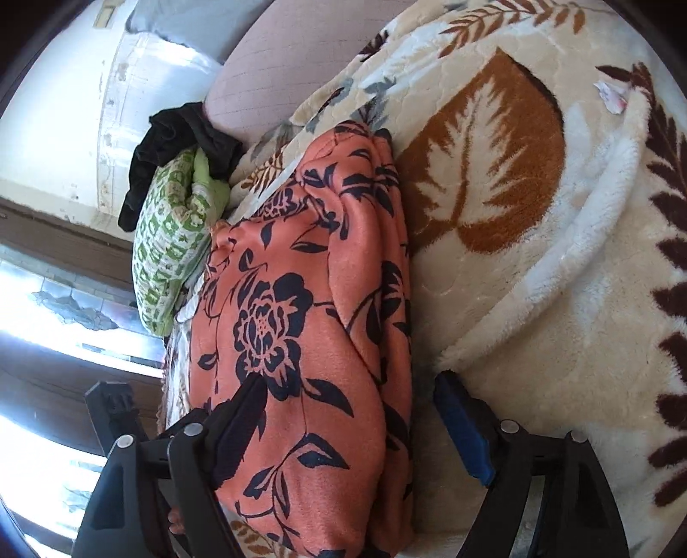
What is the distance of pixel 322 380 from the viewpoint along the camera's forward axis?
10.1 centimetres

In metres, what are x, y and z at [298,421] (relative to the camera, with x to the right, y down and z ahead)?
(-0.021, 0.049, 0.101)

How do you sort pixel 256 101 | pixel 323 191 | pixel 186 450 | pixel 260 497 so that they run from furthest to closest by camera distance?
pixel 256 101 → pixel 323 191 → pixel 260 497 → pixel 186 450

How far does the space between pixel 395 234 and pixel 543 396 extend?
97mm

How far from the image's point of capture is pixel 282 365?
11.8 centimetres

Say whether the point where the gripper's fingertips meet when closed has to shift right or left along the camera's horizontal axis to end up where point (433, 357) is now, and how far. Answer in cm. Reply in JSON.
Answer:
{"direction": "right", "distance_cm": 3.8}

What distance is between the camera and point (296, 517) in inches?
3.12

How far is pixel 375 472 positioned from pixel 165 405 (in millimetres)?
810

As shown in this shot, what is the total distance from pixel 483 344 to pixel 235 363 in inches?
5.58

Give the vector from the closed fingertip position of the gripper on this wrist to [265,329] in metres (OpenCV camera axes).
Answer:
(-0.045, -0.022, 0.006)

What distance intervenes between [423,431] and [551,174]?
132 millimetres

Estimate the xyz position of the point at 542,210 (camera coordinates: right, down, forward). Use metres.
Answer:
(0.084, -0.040, 0.086)

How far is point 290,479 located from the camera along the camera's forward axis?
9.0 centimetres

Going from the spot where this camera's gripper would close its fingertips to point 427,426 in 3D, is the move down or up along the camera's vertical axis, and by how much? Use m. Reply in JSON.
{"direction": "down", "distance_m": 0.019}

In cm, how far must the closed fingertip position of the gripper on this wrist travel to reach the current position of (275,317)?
4.8

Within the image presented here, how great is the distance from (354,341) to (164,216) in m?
0.473

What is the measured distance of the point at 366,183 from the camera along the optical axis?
0.124 m

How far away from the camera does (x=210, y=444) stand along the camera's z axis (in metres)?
0.065

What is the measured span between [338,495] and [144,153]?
2.265 feet

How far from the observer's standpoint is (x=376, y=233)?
0.381 ft

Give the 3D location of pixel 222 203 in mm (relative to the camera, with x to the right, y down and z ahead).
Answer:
(-233, -185, 426)

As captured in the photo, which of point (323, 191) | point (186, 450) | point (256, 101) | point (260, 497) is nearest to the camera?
point (186, 450)

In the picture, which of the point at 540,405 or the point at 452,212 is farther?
the point at 452,212

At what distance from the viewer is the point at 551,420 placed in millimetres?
66

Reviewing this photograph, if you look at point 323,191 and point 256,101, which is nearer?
point 323,191

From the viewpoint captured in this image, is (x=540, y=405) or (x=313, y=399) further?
(x=313, y=399)

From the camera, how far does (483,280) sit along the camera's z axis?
0.103 meters
